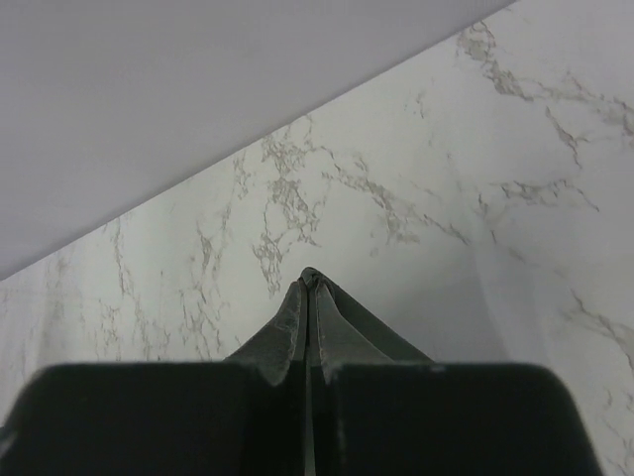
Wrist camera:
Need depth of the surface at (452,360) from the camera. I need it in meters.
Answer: 0.201 m.
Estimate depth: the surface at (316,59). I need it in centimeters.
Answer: Somewhere near 25.6 cm.
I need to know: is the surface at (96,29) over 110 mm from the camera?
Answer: Yes
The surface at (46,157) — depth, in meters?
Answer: Estimated at 0.347 m.
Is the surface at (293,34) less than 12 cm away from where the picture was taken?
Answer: No
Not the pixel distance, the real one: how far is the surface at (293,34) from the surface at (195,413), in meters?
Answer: roughly 0.247 m
